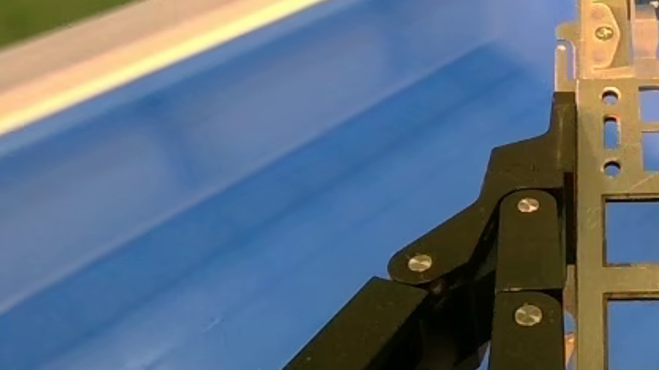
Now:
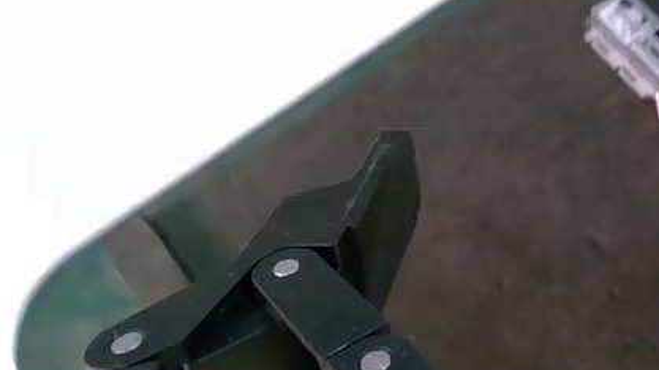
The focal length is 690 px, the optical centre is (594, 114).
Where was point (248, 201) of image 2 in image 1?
out of view
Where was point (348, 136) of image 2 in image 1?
out of view
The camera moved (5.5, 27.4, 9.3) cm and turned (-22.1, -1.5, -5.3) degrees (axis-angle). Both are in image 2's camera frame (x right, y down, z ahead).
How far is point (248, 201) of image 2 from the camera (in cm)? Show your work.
In image 1: out of view, so can't triangulate
Depth ~ 33.7 cm
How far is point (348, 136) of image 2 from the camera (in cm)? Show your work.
In image 1: out of view, so can't triangulate
Depth ~ 35.6 cm
